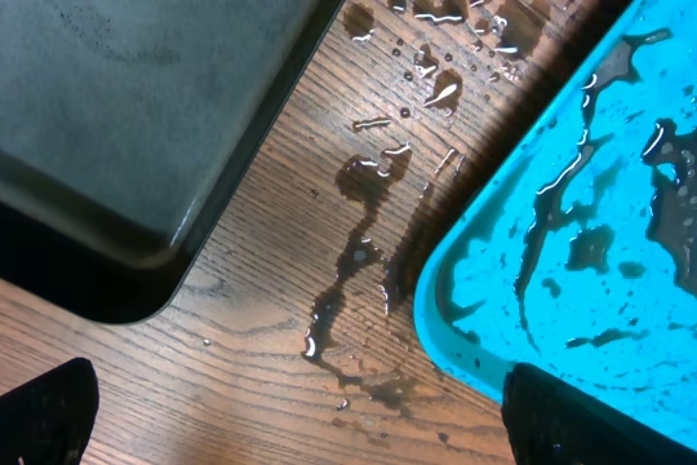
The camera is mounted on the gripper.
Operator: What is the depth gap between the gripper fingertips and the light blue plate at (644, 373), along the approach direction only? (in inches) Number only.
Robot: 3.6
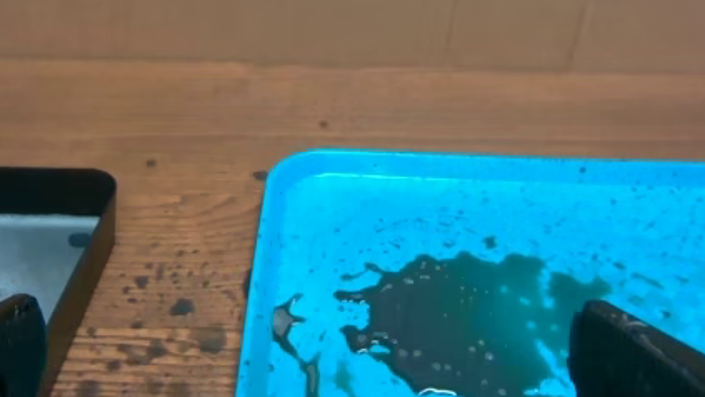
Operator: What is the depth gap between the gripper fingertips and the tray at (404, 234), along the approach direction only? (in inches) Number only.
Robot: 8.8
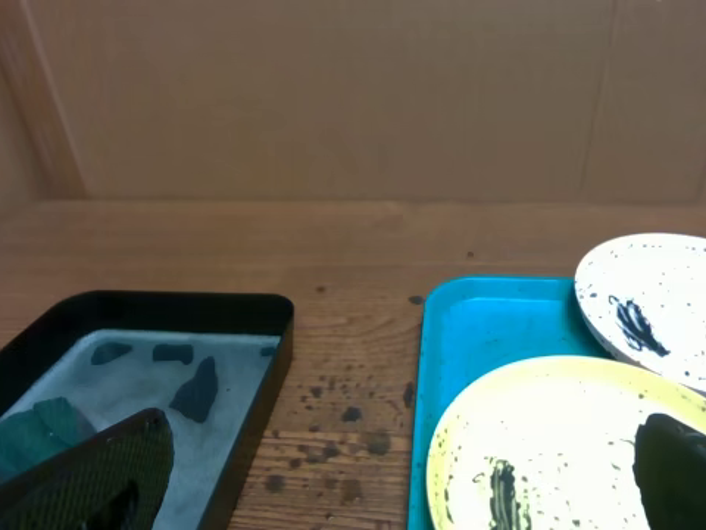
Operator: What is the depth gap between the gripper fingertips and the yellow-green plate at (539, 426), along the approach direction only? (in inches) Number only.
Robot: 5.8
